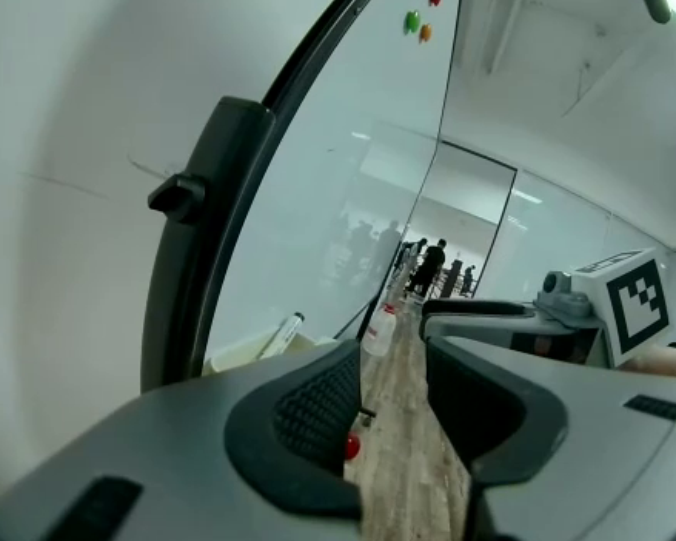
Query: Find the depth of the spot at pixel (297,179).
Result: Approx. 17.9 centimetres.
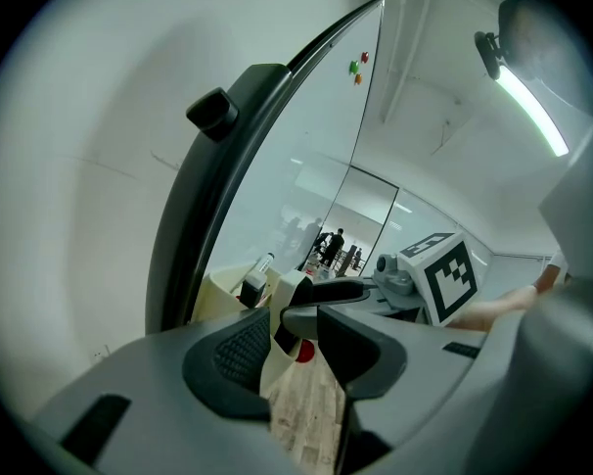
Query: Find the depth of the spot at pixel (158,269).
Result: Approx. 7.7 centimetres.
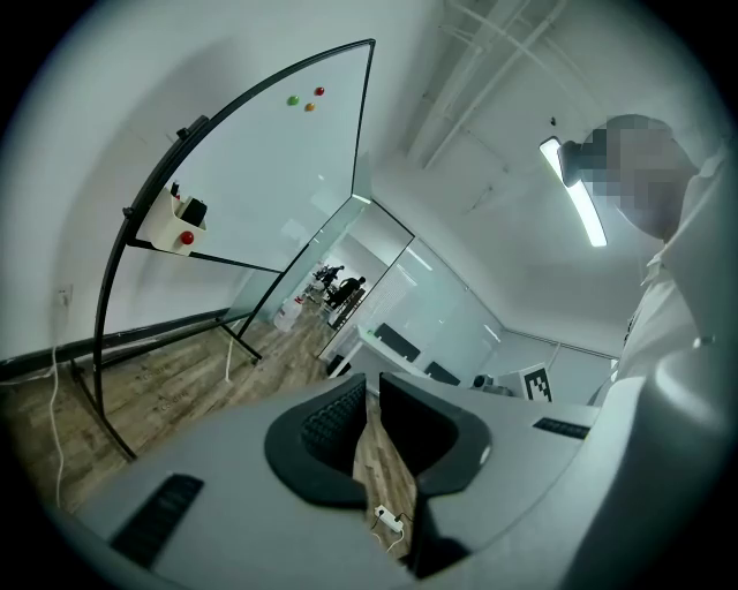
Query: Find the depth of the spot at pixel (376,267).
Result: Approx. 333.5 centimetres.
